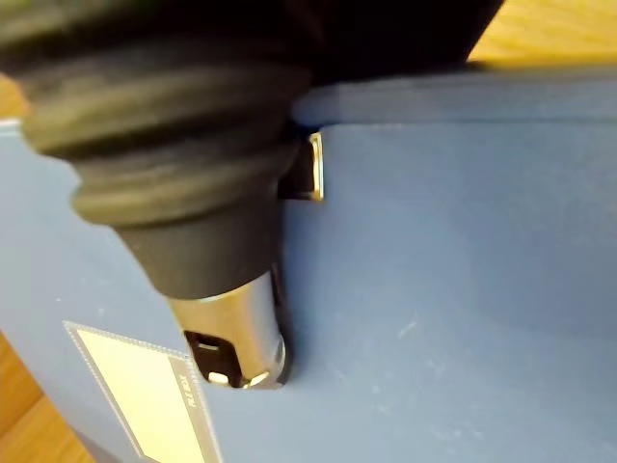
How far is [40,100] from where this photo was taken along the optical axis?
0.170 ft

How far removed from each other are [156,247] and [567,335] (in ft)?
0.387

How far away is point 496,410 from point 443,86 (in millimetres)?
147

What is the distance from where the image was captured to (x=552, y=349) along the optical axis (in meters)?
0.090

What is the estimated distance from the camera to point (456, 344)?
99 millimetres

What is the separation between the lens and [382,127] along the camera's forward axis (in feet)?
0.211

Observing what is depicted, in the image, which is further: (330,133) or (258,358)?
(258,358)

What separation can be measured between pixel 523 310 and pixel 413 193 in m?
0.051

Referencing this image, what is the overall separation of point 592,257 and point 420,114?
2.47 inches

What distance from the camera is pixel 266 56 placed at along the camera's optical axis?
0.179ft

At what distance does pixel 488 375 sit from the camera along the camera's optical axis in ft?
0.344

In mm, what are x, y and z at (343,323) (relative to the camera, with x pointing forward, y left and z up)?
(114, -17, -31)

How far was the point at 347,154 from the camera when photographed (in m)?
0.070

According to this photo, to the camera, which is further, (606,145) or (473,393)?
(473,393)

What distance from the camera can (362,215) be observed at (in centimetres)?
8.7

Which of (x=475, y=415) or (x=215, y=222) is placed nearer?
(x=215, y=222)

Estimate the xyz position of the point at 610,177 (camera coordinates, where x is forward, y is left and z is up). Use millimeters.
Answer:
(80, -88, 19)

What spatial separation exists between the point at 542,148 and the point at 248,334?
87 millimetres

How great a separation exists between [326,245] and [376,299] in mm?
27

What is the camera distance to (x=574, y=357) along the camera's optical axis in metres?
0.091

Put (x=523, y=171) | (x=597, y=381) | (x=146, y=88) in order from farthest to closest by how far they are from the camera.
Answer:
(x=597, y=381), (x=523, y=171), (x=146, y=88)

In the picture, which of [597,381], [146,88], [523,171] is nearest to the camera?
[146,88]

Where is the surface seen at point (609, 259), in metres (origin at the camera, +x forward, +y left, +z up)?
(0.084, -0.092, -0.005)
